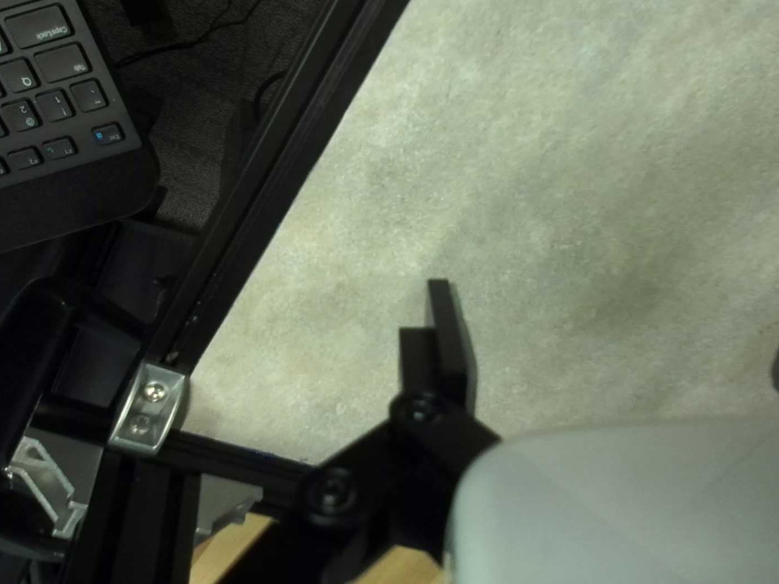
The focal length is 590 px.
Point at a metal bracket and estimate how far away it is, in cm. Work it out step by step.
Position in the image: (146, 411)
Edges: (131, 451), (165, 368)
Span in the image = √((165 − 131)² + (451 − 368)²) = 90 px
Actual span ≈ 3.4 cm
Distance = focal length × actual span / span in the image = 590 × 3.4 / 90 = 22.3 cm
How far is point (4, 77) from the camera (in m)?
0.311
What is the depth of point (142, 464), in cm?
23.4
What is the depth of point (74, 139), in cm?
33.4
